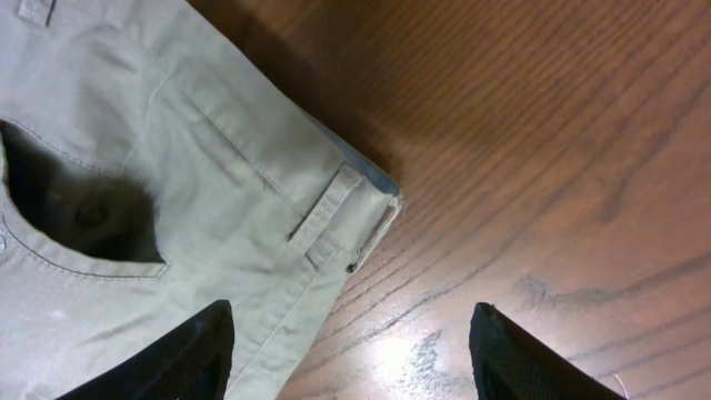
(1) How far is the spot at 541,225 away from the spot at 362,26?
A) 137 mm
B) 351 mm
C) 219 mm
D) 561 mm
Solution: A
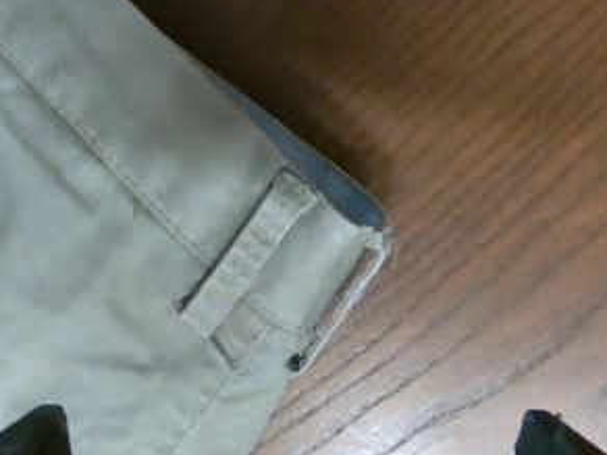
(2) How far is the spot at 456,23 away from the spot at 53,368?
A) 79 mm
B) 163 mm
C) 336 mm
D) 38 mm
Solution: B
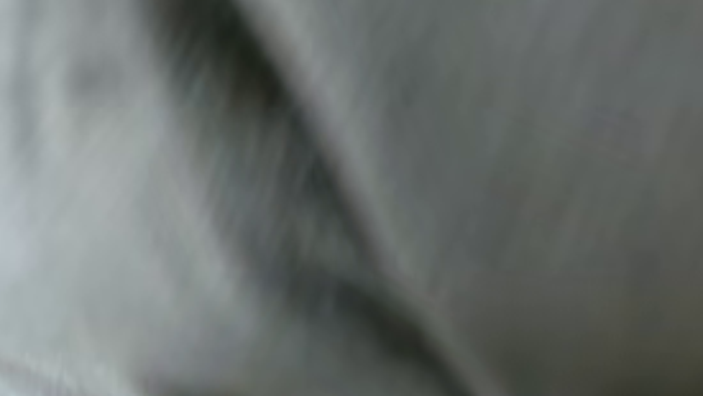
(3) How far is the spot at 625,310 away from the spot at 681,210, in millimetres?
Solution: 12 mm.
